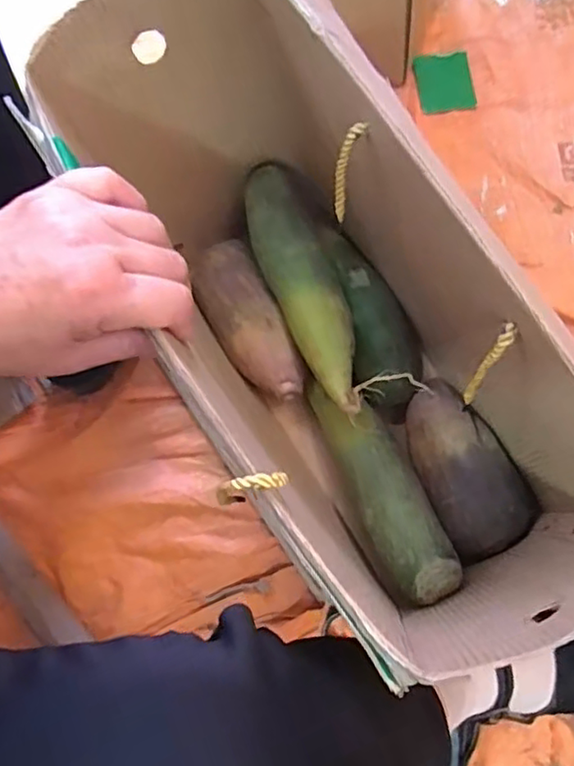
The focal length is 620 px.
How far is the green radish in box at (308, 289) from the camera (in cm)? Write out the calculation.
Opposite edges: (251, 169), (358, 412)
Actual size ≈ 20.2 cm
Size in pixels = √((358 − 251)² + (412 − 169)²) = 266 px
Depth = focal length × actual size ÷ size in pixels = 620 × 20.2 ÷ 266 = 47.1 cm
